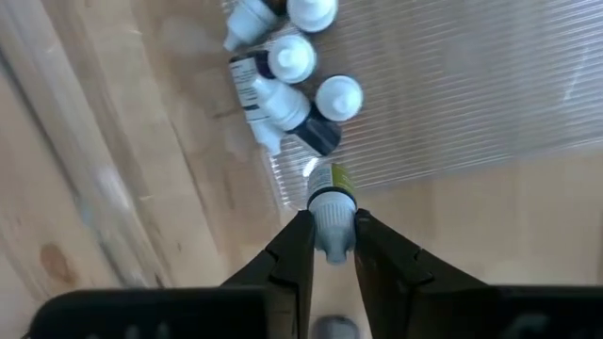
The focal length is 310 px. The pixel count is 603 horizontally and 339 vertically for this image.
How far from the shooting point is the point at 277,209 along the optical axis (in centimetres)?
18.0

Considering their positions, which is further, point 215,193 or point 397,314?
point 215,193

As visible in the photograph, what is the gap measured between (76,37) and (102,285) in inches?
6.08

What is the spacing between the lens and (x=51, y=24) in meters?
0.152

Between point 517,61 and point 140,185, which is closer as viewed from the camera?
point 517,61

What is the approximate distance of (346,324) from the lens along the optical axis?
199 mm

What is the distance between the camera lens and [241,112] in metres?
0.162

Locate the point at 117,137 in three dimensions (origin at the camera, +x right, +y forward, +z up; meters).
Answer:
(-0.105, 0.170, 0.018)

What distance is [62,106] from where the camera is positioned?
0.166 m

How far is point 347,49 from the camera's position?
0.493 feet

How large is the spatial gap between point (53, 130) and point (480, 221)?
0.249 m

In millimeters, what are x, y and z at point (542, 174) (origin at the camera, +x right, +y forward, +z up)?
(130, 166, -2)

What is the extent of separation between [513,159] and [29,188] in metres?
0.280

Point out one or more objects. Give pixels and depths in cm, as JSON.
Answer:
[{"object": "bottle", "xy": [332, 209], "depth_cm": 10.4}]

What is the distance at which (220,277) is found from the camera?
19.7 cm

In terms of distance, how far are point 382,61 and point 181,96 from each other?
0.105 meters

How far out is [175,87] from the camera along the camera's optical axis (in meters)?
0.159

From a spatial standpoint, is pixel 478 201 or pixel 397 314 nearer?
pixel 397 314
